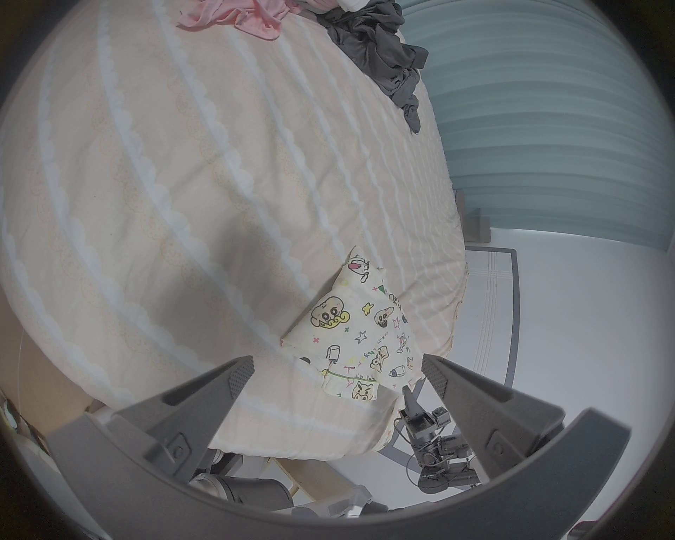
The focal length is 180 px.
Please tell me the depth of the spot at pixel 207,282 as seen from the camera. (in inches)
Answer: 5.7in
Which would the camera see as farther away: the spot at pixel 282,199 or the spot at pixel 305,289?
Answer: The spot at pixel 305,289
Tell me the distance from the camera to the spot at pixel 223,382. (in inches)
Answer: 2.5in
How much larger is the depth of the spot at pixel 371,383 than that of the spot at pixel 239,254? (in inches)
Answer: 5.7in
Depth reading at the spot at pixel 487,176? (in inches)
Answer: 40.9in
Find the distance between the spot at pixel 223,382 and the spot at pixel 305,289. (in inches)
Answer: 6.6in
